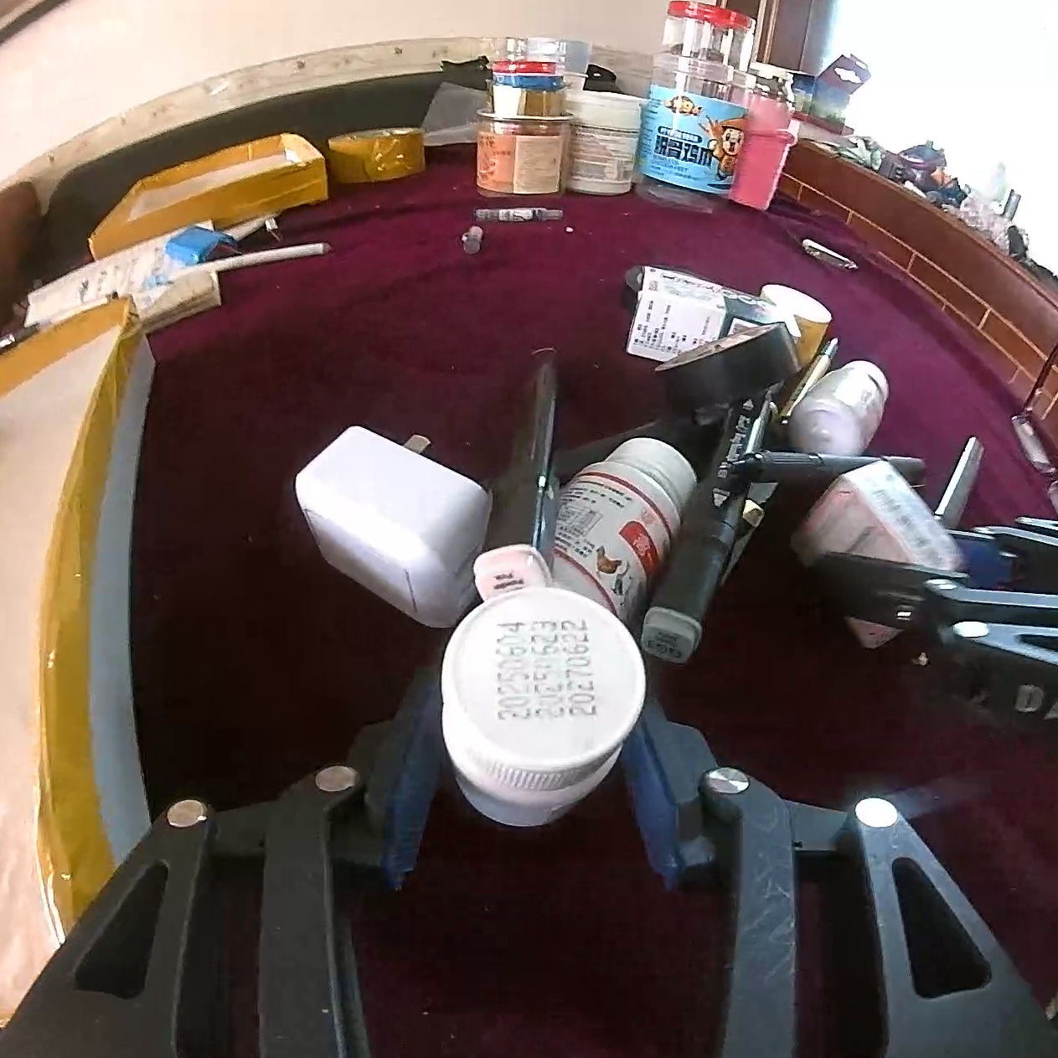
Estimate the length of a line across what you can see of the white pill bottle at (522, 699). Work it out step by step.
Actual size: about 3.0 cm
Edges: (443, 657), (620, 752)
Apparent size = sqrt((620 - 443)^2 + (752 - 657)^2) = 201 px
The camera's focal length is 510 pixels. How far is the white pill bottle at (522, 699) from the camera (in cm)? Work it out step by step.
Distance from the camera = focal length * actual size / apparent size = 510 * 3.0 / 201 = 7.6 cm
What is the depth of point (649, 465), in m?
0.135
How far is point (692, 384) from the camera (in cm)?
17.1
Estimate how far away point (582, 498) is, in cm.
12.4
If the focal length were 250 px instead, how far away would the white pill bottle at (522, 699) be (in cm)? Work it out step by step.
Distance from the camera = focal length * actual size / apparent size = 250 * 3.0 / 201 = 3.7 cm
